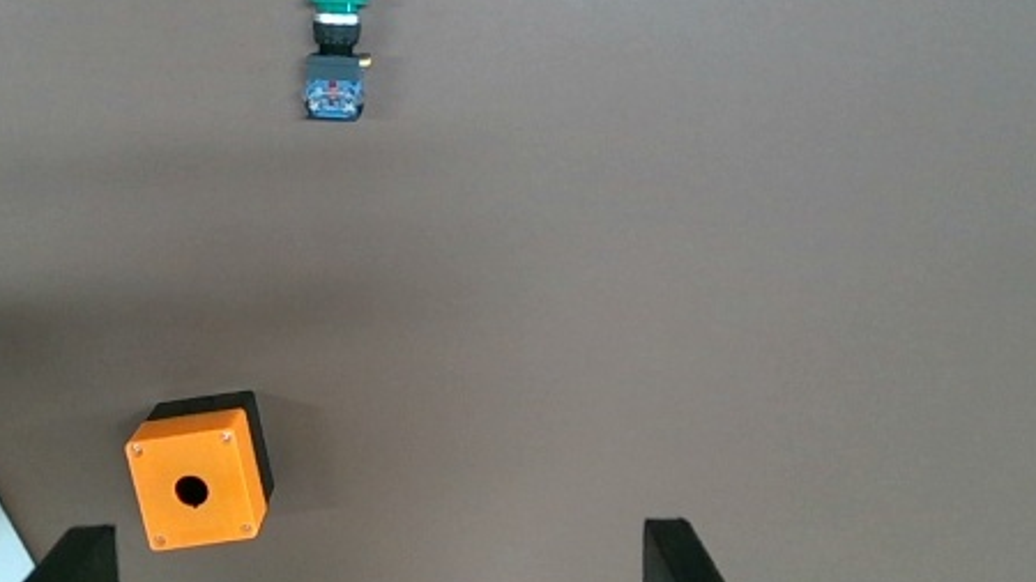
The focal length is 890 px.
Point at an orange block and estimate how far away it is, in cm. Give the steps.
Pixel: (196, 456)
Opposite edges: (186, 401), (213, 541)
Apparent span = sqrt((213 - 186)^2 + (541 - 401)^2) = 143 px
Real span: about 9.5 cm
Depth = focal length * real span / apparent span = 890 * 9.5 / 143 = 59.1 cm
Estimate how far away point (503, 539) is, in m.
0.645
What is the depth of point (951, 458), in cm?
62.8
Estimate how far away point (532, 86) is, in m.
0.578
